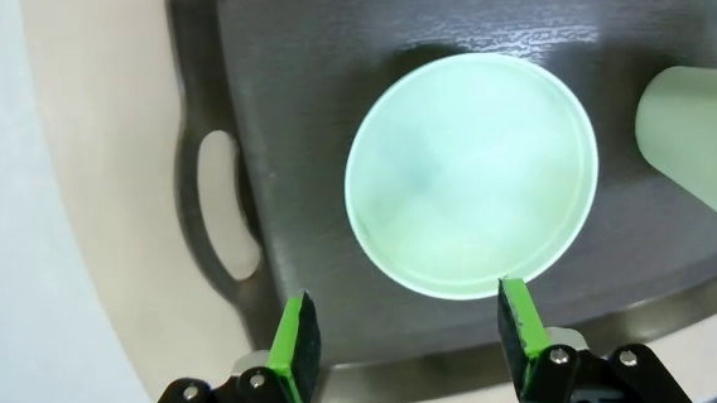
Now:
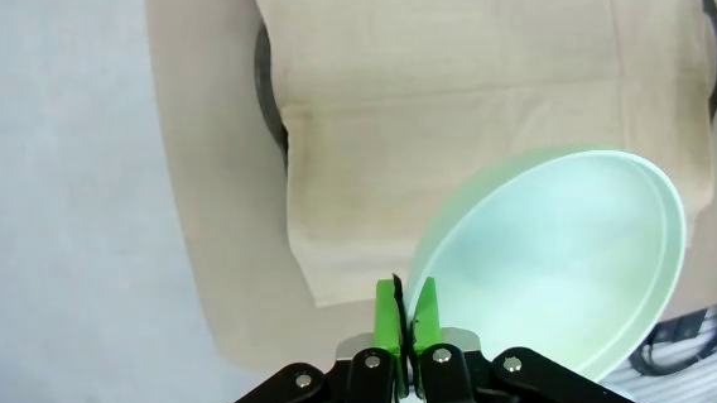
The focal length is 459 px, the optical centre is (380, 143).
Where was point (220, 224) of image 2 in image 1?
[178, 369]
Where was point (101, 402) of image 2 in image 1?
out of view
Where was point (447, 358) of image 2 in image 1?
on the gripper
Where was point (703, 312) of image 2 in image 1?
out of view
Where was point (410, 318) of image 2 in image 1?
on the gripper
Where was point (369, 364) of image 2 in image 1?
on the gripper
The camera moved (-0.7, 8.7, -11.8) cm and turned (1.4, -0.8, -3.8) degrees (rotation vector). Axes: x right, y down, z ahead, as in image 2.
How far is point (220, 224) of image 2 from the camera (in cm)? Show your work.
Same point in image 1: (178, 369)
Lens distortion: too large to triangulate
Depth by eye ≈ 39.7 cm
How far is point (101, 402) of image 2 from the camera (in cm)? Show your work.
Same point in image 1: out of view, so can't triangulate
Depth by eye ≈ 103.2 cm
